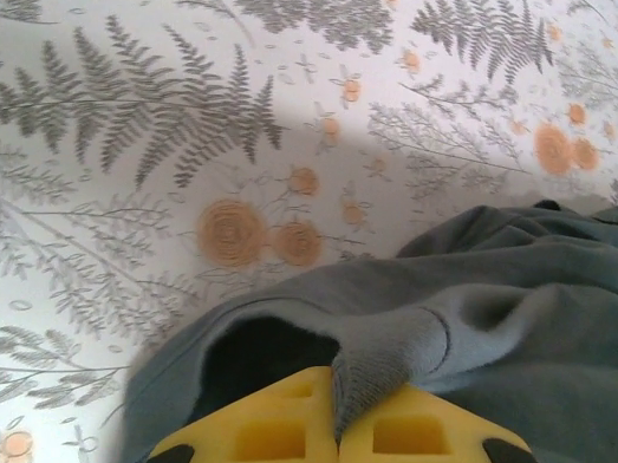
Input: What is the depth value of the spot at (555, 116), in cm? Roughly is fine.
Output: Approx. 40 centimeters.
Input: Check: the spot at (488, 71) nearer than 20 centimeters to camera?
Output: No.
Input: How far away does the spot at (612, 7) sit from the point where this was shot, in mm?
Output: Approx. 464 millimeters.
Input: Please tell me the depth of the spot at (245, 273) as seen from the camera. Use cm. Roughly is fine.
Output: Approx. 27 centimeters.
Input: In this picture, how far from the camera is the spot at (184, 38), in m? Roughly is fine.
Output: Approx. 0.28 meters.
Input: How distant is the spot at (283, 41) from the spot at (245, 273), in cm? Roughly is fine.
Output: Approx. 15 centimeters.
